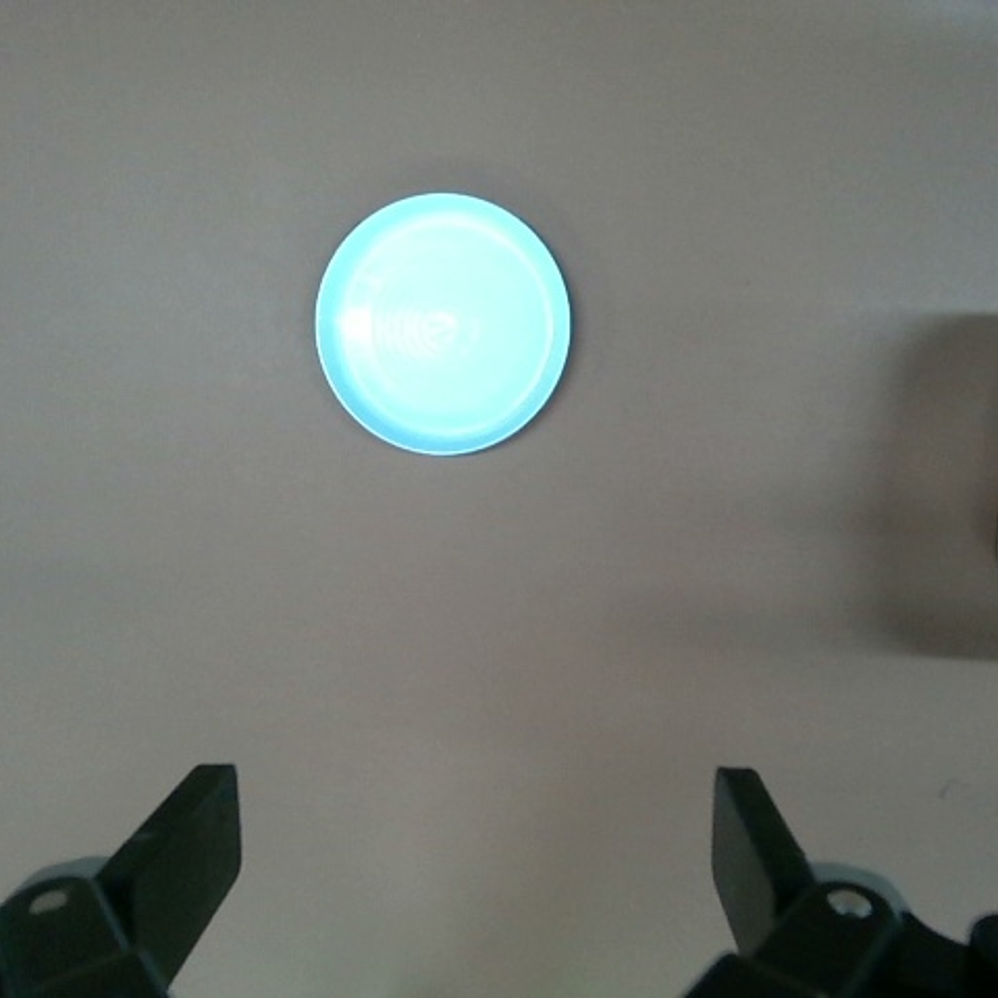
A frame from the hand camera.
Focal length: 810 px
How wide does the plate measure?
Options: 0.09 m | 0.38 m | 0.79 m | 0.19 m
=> 0.19 m
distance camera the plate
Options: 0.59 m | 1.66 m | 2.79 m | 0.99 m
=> 0.59 m
